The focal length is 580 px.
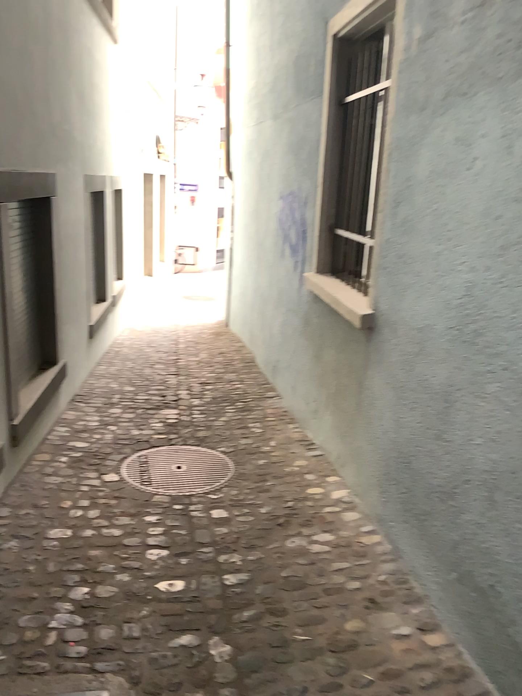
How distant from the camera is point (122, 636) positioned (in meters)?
2.09

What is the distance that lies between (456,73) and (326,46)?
202cm

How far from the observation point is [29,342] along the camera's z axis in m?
3.78

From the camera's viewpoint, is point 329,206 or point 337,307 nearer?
point 337,307

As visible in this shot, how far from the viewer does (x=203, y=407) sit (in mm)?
4676

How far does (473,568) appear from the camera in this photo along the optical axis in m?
1.96

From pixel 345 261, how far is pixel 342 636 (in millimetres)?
2492

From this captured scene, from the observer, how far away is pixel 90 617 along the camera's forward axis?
7.12 feet

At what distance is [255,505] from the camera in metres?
3.08

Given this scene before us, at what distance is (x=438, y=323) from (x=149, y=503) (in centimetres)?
176

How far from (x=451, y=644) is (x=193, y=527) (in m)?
1.29

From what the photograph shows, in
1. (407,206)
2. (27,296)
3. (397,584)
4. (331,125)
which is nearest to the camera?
(397,584)

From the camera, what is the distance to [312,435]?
405 cm

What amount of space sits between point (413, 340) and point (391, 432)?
499 mm

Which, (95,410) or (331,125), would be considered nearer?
(331,125)

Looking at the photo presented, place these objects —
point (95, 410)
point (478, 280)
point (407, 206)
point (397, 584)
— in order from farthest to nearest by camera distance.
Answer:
point (95, 410), point (407, 206), point (397, 584), point (478, 280)

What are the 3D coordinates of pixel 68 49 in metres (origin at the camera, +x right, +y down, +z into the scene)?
(-1.37, -2.08, 4.14)

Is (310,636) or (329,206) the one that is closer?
(310,636)

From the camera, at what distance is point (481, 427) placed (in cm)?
194

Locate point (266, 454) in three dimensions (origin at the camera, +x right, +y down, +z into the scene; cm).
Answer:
(4, 74, 379)

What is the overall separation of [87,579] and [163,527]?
1.65 feet

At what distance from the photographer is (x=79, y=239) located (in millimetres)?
4383

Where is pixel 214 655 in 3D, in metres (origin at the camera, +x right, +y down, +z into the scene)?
(-0.16, 1.10, 2.02)
